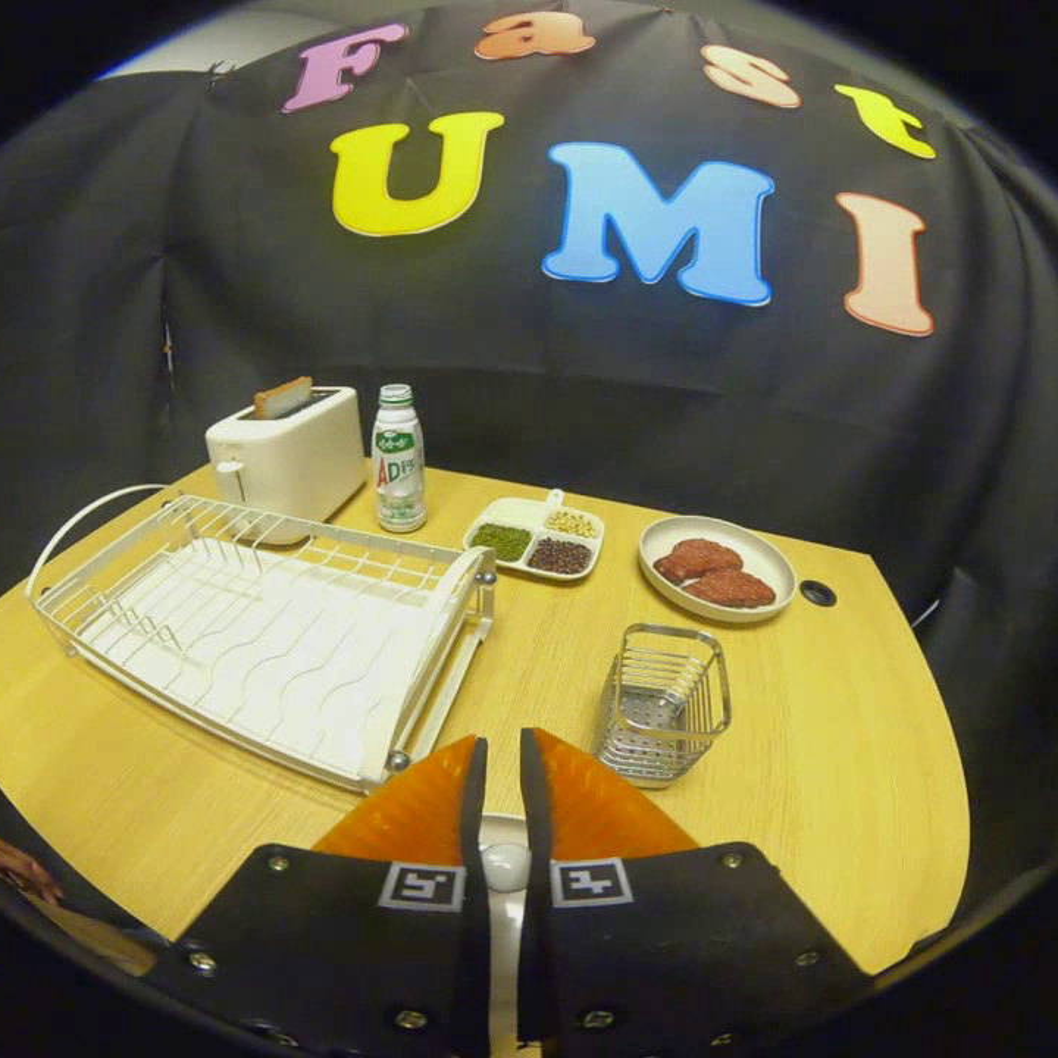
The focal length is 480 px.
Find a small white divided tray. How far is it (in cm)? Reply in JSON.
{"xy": [515, 512], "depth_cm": 61.4}
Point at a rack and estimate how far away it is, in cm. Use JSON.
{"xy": [299, 641], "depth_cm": 38.9}
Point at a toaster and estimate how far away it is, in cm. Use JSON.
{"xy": [293, 457], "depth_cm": 47.5}
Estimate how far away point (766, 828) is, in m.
0.251
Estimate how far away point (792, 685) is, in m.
0.375
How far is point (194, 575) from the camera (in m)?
0.454
